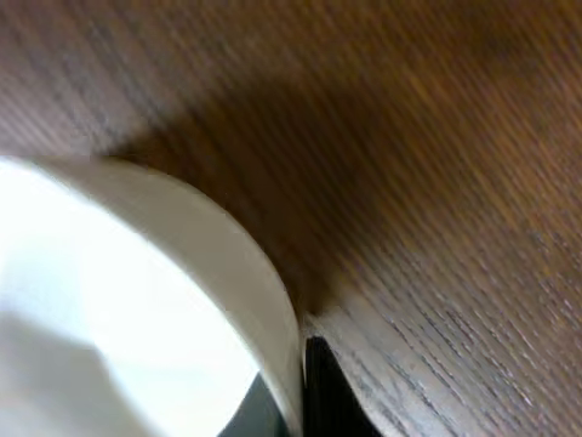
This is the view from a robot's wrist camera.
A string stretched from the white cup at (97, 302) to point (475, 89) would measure 0.113 m.
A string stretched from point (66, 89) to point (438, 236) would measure 0.101 m.
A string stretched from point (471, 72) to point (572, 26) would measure 0.020 m.
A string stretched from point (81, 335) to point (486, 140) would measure 0.123 m.
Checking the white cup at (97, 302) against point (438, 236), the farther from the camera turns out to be the white cup at (97, 302).
